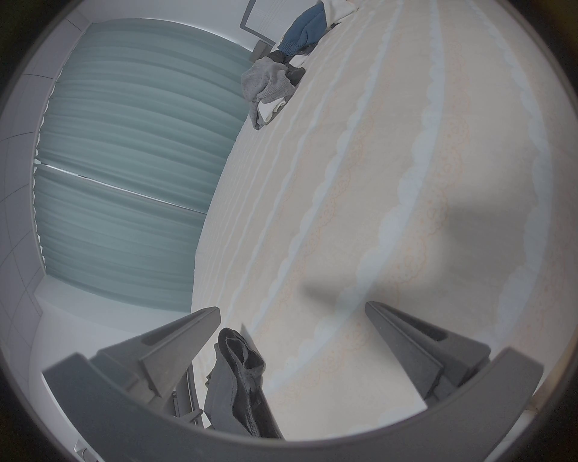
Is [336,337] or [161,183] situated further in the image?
[161,183]

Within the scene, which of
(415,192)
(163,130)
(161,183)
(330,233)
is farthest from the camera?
(161,183)

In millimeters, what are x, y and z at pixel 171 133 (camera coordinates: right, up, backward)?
(-1042, 866, -1038)

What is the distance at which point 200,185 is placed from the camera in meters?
1.37

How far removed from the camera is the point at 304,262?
14.0 centimetres

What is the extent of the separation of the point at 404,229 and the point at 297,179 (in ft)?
0.45

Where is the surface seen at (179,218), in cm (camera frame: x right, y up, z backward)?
(-112.2, 13.5, -139.8)

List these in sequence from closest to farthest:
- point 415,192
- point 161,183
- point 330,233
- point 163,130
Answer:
point 415,192
point 330,233
point 163,130
point 161,183

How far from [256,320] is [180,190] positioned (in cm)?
158.4

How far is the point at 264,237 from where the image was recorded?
0.22 meters

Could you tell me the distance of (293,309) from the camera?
13.5cm

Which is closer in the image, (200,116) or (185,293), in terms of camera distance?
(200,116)

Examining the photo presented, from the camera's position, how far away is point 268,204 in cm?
23.2

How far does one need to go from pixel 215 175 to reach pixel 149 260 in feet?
4.07

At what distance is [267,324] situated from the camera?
161mm

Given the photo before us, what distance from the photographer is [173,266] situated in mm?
1569

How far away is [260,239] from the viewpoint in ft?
0.74

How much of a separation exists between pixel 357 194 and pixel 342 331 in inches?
3.86

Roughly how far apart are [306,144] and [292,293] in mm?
178

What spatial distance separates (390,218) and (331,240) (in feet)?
0.16

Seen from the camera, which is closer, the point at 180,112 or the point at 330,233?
the point at 330,233

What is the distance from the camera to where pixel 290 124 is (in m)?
0.24

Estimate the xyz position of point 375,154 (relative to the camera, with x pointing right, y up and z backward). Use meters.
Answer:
(0.067, 0.059, -0.103)
